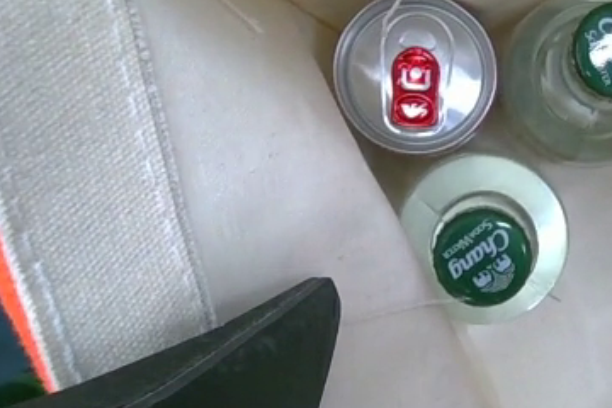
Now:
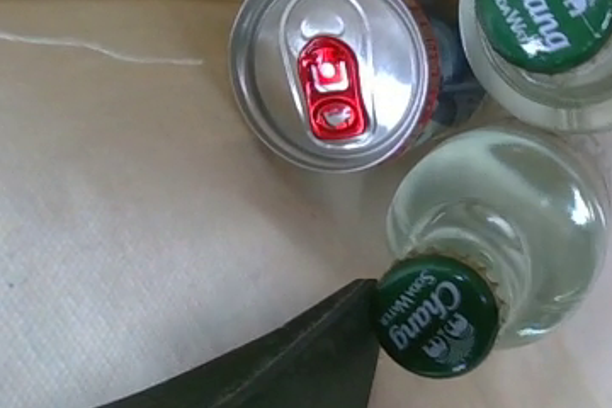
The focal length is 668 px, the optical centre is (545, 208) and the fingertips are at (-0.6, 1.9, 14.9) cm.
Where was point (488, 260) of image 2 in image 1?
[530, 228]
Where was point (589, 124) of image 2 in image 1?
[580, 156]
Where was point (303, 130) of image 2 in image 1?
[381, 114]
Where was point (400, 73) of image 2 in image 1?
[467, 89]
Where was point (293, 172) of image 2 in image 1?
[366, 144]
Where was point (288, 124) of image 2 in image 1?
[367, 109]
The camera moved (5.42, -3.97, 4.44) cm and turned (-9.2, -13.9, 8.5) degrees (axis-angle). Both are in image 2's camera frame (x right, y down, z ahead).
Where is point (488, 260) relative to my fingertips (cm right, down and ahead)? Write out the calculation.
Match in image 1: (530, 228)
Lens distortion: small
Corrected for the turn = (530, 228) rotated by (9.2, 13.9, -8.5) degrees = (690, 109)
Shift in x = 690 - 488 = 202 px
Pixels from centre = 690 - 545 = 145 px
Depth = (focal length × move right - pixels from centre × move ahead) / shift = (668 × 5.42 - 145 × 4.44) / 202 = (3620.56 - 643.8) / 202 = 2976.76 / 202 = 14.7 cm
Right of the camera = (x - centre x) × depth / focal length = (488 - 545) × 14.7 / 668 = -1.3 cm
Down from the camera = (y - centre y) × depth / focal length = (260 - 208) × 14.7 / 668 = 1.1 cm
Offset = (right, down, depth) - fingertips = (-1.3, 1.1, 14.7) - (-0.6, 1.9, 14.9) = (-0.7, -0.8, -0.2) cm
Between the fingers? yes
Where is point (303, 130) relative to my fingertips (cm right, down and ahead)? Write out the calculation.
Match in image 1: (381, 114)
Lens distortion: small
Corrected for the turn = (381, 114) rotated by (9.2, 13.9, -8.5) degrees = (523, 20)
Shift in x = 523 - 303 = 220 px
Pixels from centre = 523 - 545 = -22 px
Depth = (focal length × move right - pixels from centre × move ahead) / shift = (668 × 5.42 - (-22) × 4.44) / 220 = (3620.56 - (-97.68)) / 220 = 3718.24 / 220 = 16.9 cm
Right of the camera = (x - centre x) × depth / focal length = (303 - 545) × 16.9 / 668 = -6.1 cm
Down from the camera = (y - centre y) × depth / focal length = (130 - 208) × 16.9 / 668 = -2.0 cm
Offset = (right, down, depth) - fingertips = (-6.1, -2.0, 16.9) - (-0.6, 1.9, 14.9) = (-5.5, -3.9, 2.0) cm
Between the fingers? no
